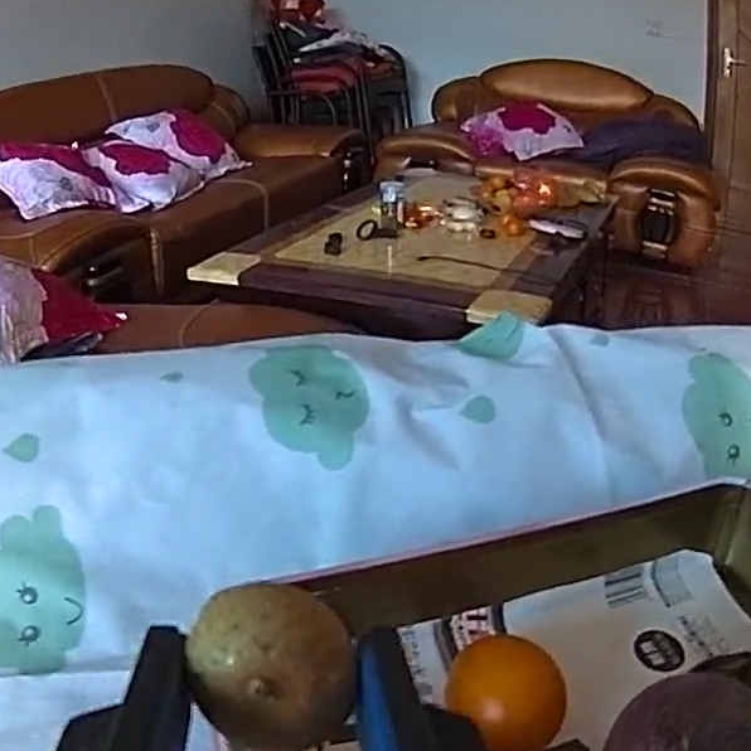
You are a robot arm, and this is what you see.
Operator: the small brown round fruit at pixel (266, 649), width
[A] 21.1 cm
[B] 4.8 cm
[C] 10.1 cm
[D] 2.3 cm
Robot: [D] 2.3 cm
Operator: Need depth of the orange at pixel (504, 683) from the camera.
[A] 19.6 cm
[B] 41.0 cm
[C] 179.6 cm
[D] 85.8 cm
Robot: [A] 19.6 cm
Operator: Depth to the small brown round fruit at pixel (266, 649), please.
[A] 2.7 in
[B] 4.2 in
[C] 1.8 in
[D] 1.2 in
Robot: [B] 4.2 in
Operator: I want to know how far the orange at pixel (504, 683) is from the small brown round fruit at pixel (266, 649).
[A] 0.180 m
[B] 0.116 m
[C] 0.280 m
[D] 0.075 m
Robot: [B] 0.116 m
